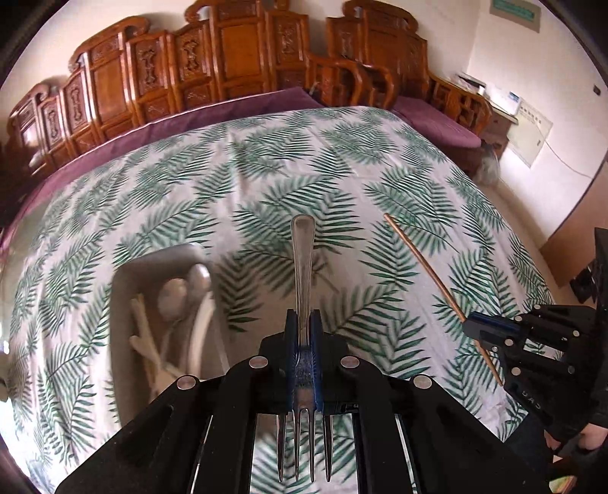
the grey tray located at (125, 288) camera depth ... 211 millimetres.
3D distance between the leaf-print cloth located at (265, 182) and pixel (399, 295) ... 263 millimetres.
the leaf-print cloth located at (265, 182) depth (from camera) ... 363 millimetres.
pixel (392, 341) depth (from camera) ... 229 millimetres.
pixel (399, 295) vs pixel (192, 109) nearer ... Pixel (399, 295).
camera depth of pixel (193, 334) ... 201 millimetres.
